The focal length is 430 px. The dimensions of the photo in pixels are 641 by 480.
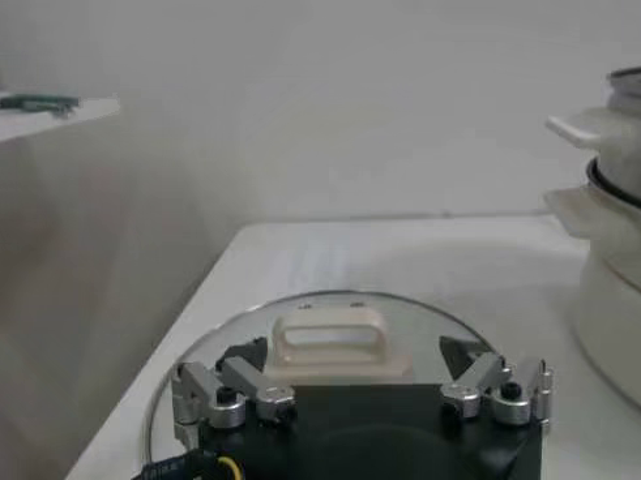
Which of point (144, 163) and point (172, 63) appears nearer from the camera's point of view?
point (172, 63)

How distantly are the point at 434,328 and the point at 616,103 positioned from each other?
0.760 feet

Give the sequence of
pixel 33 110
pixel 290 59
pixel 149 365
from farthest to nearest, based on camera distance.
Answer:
pixel 290 59 → pixel 33 110 → pixel 149 365

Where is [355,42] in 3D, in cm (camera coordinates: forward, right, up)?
(57.6, 4.8, 26.6)

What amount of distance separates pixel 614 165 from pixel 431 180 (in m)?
0.363

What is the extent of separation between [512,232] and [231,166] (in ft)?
1.391

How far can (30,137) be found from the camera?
671mm

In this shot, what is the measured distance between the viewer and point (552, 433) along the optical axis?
0.287 meters

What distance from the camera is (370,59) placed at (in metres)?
0.583

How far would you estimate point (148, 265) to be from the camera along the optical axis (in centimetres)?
75.1

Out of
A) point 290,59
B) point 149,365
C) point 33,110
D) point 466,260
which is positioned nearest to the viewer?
point 149,365

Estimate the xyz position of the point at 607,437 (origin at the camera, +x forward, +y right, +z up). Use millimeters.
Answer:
(279, 193, -133)

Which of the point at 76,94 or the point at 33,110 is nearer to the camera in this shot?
the point at 33,110

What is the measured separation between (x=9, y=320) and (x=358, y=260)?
708 mm

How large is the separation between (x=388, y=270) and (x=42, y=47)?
57.8 centimetres

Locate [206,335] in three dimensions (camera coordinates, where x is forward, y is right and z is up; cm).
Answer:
(42.4, -11.1, -9.4)

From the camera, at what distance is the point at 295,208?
683 millimetres

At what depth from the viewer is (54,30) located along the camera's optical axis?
0.606m

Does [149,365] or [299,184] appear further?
[299,184]

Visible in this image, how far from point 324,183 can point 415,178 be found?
0.139 meters

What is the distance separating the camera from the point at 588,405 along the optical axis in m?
0.305

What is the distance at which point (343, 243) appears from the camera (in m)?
0.602

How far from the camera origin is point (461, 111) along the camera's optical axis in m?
0.600
